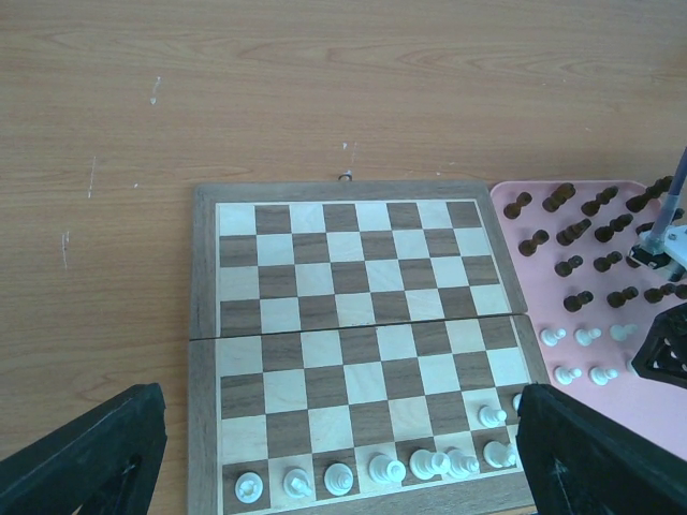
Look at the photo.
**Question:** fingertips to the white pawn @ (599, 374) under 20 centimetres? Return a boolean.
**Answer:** false

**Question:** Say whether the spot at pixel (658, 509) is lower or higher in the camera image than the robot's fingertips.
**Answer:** lower

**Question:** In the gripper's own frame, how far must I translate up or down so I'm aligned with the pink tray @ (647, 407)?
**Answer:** 20.8 centimetres down

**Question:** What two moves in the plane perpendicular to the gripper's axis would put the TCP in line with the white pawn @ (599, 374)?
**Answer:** 23.3 centimetres to the right and 18.1 centimetres down

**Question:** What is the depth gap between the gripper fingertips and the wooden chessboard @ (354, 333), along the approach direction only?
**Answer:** 21.0 centimetres

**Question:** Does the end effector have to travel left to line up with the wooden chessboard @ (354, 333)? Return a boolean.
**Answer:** false

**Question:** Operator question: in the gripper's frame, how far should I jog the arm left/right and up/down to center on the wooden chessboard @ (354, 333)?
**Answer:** 1.0 centimetres to the right and 12.4 centimetres down

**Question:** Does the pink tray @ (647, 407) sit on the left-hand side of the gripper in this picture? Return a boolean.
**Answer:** false

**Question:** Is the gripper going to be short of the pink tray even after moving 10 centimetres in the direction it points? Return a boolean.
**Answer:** true

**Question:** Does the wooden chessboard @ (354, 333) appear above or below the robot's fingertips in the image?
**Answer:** above

